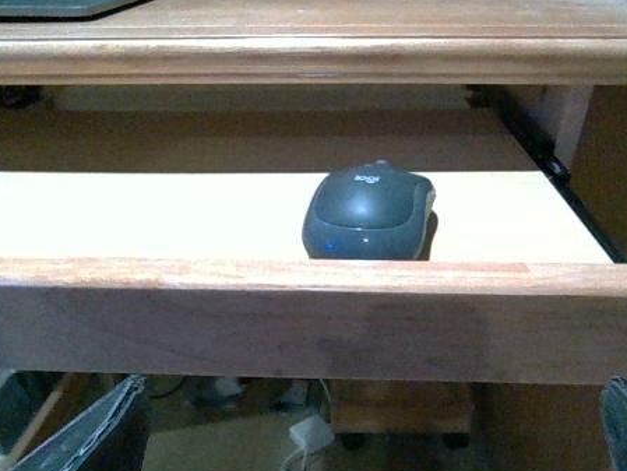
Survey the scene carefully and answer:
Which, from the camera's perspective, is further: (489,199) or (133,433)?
(489,199)

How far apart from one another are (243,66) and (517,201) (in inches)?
7.31

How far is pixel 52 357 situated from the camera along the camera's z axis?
0.241m

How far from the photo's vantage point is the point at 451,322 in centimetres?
21.8

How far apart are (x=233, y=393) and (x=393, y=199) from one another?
1.036 m

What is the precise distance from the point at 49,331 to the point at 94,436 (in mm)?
174

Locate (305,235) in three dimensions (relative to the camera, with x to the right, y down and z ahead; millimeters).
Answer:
(-4, 0, 269)

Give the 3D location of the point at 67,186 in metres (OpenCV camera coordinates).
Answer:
(-0.161, -0.032, 0.370)

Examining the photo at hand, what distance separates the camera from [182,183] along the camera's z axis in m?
0.367

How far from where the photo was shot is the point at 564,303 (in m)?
0.211

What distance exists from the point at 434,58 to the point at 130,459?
0.995 ft

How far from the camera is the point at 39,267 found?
0.232 meters

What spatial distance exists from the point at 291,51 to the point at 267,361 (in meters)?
0.197

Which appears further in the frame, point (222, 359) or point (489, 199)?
point (489, 199)

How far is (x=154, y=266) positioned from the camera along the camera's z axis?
23.0 cm

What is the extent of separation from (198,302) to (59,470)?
5.92 inches

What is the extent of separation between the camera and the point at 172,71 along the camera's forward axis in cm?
35.2

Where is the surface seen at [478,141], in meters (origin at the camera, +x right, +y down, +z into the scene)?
(0.124, -0.070, 0.422)

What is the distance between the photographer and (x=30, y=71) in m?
0.358

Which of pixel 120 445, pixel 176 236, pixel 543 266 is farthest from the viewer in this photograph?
pixel 176 236

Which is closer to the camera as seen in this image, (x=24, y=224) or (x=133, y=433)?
(x=133, y=433)

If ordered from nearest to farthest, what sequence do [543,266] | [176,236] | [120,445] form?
[120,445] < [543,266] < [176,236]

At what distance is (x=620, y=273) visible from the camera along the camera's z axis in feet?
0.711
